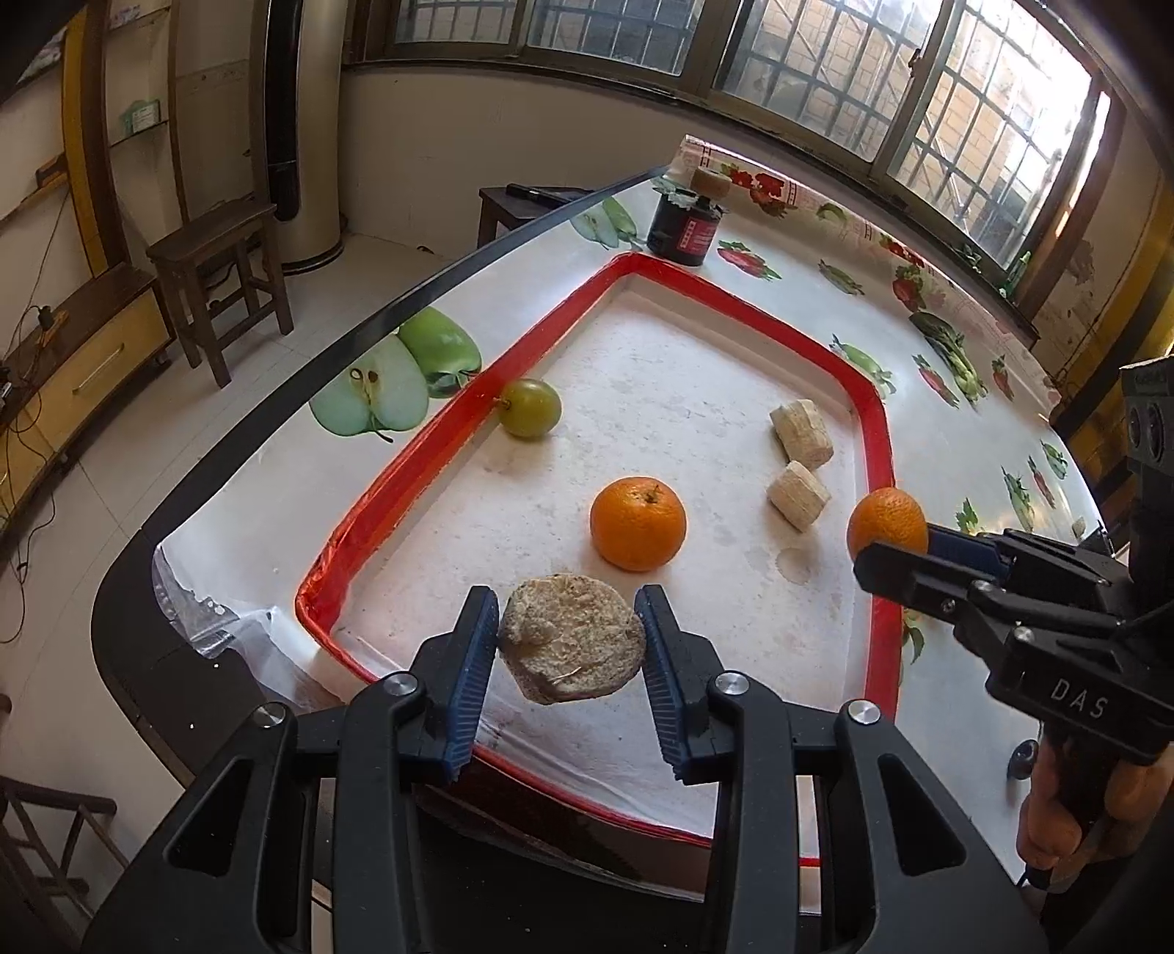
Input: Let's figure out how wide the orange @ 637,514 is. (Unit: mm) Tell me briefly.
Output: The orange @ 637,514 is roughly 35 millimeters across.
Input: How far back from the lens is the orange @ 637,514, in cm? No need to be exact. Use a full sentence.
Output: Along the camera's viewing axis, the orange @ 637,514 is 15 centimeters out.
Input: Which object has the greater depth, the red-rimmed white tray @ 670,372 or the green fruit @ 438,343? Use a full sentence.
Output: Checking the red-rimmed white tray @ 670,372 against the green fruit @ 438,343, the farther from the camera turns out to be the red-rimmed white tray.
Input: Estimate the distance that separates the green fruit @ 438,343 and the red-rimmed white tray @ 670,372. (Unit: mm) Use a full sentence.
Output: distance from the green fruit @ 438,343 to the red-rimmed white tray @ 670,372 is roughly 132 millimeters
